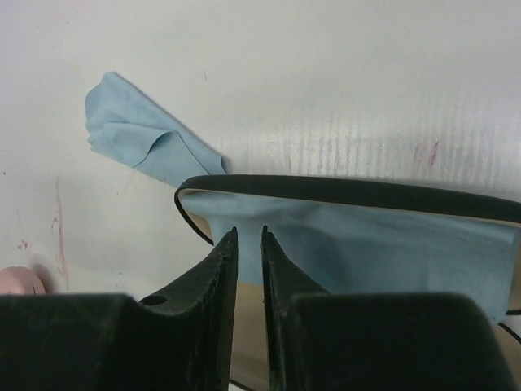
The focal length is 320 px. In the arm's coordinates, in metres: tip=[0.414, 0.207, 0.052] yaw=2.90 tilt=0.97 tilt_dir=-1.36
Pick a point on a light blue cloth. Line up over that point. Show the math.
Light blue cloth: pixel (133, 132)
Where the gripper would land: (285, 230)
Offset right in the image ≈ -0.117 m
Offset up in the image ≈ 0.064 m
Image right, in the arm's axes = (cos(yaw), sin(yaw)) = (cos(2.90), sin(2.90)) = (-0.971, 0.239)
Image up, in the arm's axes = (-sin(yaw), cos(yaw)) = (-0.239, -0.971)
Move = offset right × image right + offset up × image up = -0.117 × (-0.971, 0.239) + 0.064 × (-0.239, -0.971) = (0.098, -0.090) m
Goal = tip + move = (0.414, 0.207) + (0.098, -0.090) = (0.512, 0.117) m
Length of the move = √(0.098² + (-0.090)²) = 0.133 m
Already lined up (within 0.02 m)? 0.133 ≥ 0.02, so no
